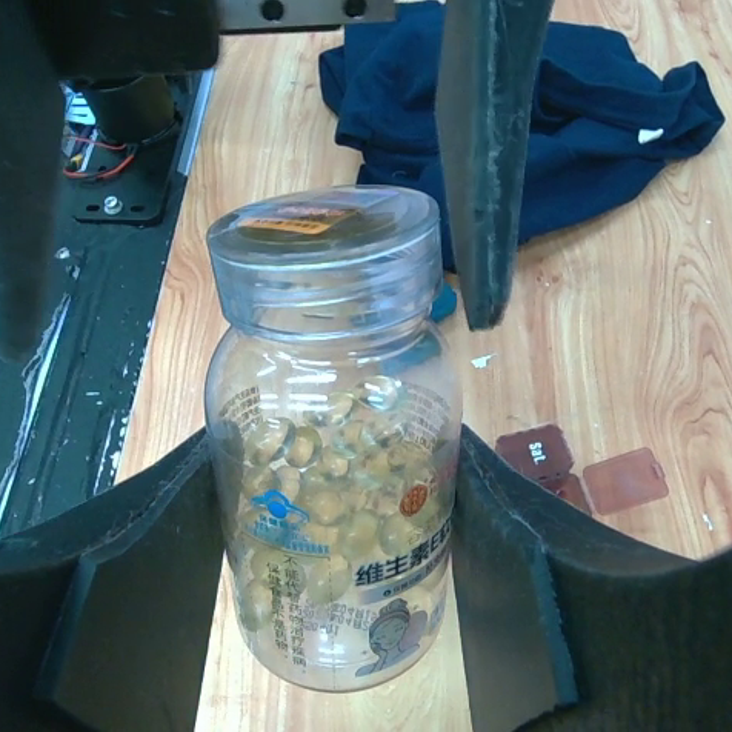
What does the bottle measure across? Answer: 4.6 cm
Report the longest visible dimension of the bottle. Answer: 9.8 cm
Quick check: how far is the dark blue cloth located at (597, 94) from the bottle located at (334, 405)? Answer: 39.0 cm
